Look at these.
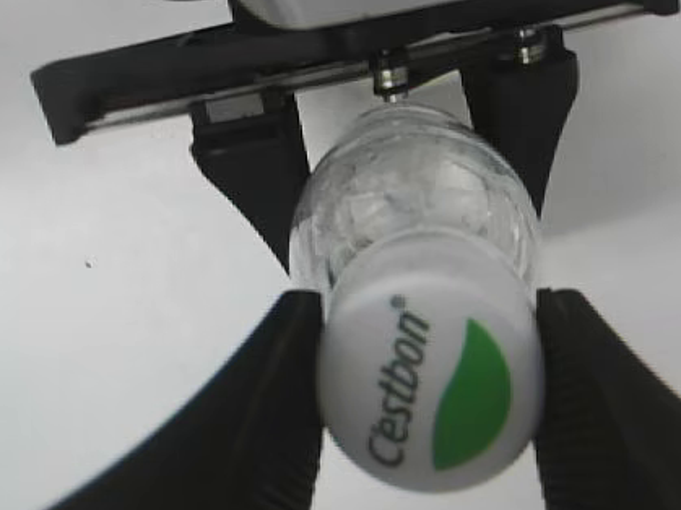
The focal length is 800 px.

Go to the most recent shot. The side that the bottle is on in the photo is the right.
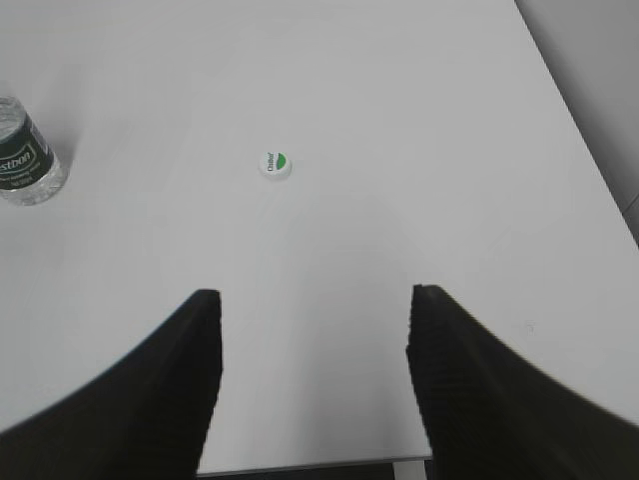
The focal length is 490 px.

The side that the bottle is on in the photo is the left.
